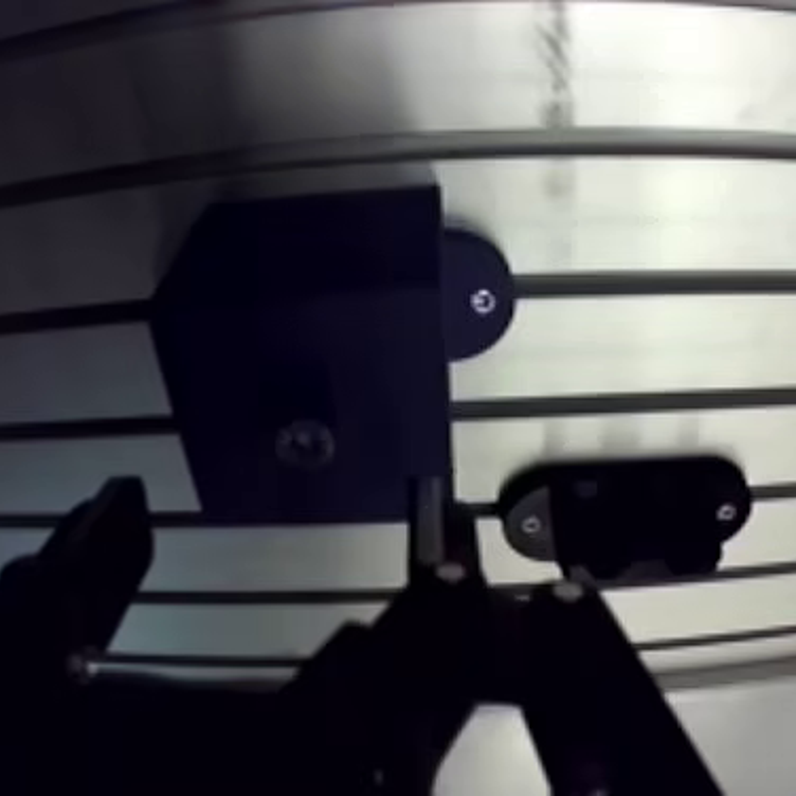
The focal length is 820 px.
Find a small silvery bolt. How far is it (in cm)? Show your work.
Location: (305, 437)
Opposite edges: (276, 445), (333, 445)
Size in pixels = 333 - 276 = 57 px
Actual size ≈ 1.5 cm
Depth = focal length · actual size / size in pixels = 820 · 1.5 / 57 = 21.6 cm
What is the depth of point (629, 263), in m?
0.26
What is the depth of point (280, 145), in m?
0.24
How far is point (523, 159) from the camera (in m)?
0.24
